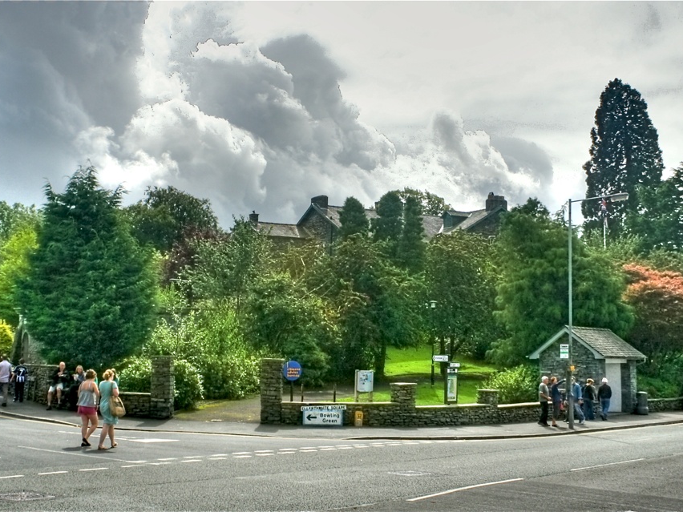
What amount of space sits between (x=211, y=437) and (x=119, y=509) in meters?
12.3

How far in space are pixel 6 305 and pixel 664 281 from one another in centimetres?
4786

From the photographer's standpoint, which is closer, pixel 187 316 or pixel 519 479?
pixel 519 479

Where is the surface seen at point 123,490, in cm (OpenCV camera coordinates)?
(-350, 377, 1346)

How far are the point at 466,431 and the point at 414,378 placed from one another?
2118 cm

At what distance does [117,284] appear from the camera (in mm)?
36186

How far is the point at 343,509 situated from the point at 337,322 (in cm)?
3173

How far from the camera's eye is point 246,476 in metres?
15.7

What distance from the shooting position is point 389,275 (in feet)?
160

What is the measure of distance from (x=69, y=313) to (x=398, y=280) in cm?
2014

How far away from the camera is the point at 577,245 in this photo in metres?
42.1

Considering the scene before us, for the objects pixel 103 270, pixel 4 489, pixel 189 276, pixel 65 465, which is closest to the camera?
pixel 4 489

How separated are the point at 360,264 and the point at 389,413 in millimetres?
20298

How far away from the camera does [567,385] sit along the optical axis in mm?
30262

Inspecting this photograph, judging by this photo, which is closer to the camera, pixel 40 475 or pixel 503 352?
pixel 40 475

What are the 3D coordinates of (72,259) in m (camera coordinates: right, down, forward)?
(-11.70, 0.14, 36.45)

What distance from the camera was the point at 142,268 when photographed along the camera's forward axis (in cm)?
3746

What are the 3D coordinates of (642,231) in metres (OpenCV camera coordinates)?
(24.69, -2.04, 69.86)

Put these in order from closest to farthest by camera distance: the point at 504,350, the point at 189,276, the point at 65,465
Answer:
the point at 65,465, the point at 504,350, the point at 189,276

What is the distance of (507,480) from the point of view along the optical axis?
16.4 m

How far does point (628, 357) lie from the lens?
37.1m

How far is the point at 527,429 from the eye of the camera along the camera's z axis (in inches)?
1155
